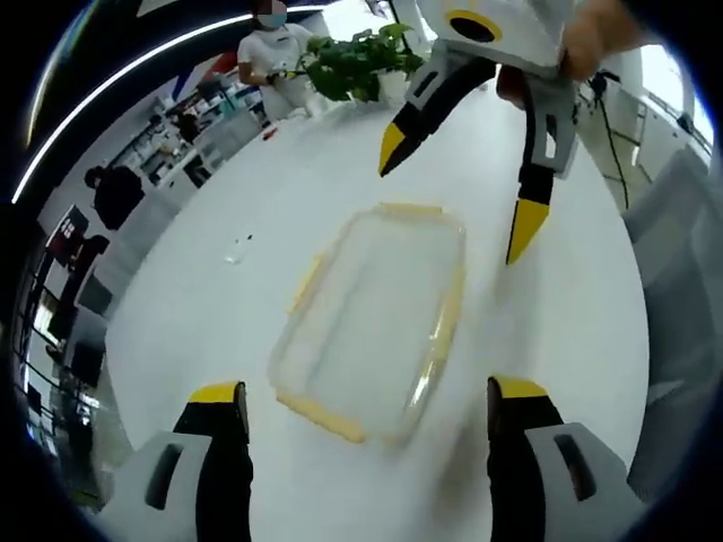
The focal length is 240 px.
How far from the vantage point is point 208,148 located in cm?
187.2

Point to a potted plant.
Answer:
[362, 62]

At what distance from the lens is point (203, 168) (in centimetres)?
215.9

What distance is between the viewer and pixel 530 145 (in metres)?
0.103

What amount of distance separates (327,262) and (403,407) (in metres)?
0.186

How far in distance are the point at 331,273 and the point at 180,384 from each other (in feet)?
0.936

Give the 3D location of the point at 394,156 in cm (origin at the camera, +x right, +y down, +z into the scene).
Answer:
(2.2, -9.4, 17.9)

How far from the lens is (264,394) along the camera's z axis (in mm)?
210

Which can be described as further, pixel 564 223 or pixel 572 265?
pixel 564 223

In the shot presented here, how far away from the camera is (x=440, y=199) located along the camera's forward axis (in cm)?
30.2

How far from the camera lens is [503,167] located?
1.012ft

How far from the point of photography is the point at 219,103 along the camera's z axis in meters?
2.742

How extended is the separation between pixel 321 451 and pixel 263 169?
63.2 centimetres

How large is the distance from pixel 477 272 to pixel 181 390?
416 millimetres

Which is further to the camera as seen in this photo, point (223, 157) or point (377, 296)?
point (223, 157)

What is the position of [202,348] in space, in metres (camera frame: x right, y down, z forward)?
(-0.232, 0.108, 0.268)

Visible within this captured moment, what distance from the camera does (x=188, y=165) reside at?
77.08 inches

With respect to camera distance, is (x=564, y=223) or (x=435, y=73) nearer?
(x=435, y=73)

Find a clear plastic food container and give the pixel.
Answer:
[373, 322]

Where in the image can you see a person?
(271, 45)

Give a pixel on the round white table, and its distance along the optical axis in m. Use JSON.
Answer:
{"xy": [226, 328], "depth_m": 0.276}
